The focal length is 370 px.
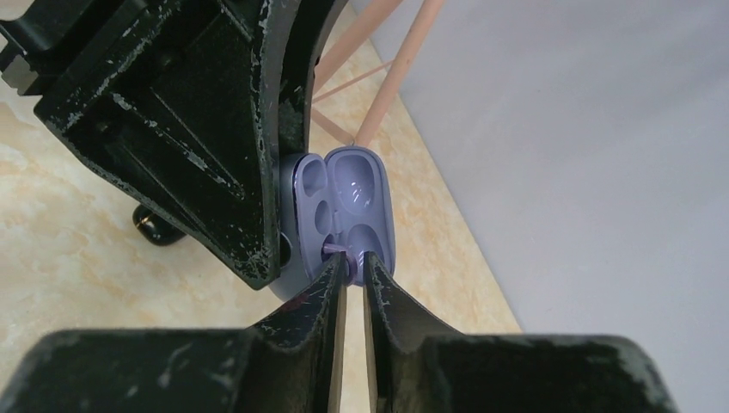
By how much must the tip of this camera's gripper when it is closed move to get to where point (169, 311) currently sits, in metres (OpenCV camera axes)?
(-0.167, 0.069, 0.174)

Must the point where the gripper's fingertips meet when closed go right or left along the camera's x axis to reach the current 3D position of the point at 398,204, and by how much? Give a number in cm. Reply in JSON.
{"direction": "right", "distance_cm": 5.1}

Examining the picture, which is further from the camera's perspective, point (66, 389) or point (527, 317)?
point (527, 317)

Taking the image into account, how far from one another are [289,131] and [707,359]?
0.574m

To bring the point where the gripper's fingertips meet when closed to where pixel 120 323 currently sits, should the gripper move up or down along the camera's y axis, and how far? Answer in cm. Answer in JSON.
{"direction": "down", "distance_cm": 7.3}

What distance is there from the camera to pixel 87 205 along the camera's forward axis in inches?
12.16

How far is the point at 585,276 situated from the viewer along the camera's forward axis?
506 millimetres

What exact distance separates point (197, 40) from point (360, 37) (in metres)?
0.258

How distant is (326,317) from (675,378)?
1.973 ft

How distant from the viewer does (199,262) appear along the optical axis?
348 mm

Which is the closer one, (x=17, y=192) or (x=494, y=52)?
(x=17, y=192)

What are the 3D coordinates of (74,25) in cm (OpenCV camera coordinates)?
(-7.5, -4.8, 9.5)

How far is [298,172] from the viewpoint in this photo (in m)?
0.125

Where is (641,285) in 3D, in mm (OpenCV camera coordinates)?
(348, 96, 462)

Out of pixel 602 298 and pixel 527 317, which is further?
pixel 527 317

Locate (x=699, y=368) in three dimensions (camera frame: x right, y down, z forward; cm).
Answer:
(41.4, 19.7, 45.5)

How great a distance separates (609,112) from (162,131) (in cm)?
46.0

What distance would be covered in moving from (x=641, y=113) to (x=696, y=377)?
341mm

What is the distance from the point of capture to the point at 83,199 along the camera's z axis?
309mm

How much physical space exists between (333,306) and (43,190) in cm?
32.1

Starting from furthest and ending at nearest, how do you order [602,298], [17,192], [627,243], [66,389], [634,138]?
[602,298]
[627,243]
[634,138]
[17,192]
[66,389]

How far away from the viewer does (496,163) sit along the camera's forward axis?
528mm

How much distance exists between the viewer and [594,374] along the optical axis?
0.103ft

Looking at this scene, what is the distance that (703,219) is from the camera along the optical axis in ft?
1.298

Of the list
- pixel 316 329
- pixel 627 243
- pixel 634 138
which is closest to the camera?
pixel 316 329

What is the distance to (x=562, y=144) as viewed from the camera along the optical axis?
0.461 m

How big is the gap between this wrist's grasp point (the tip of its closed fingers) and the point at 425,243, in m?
0.393
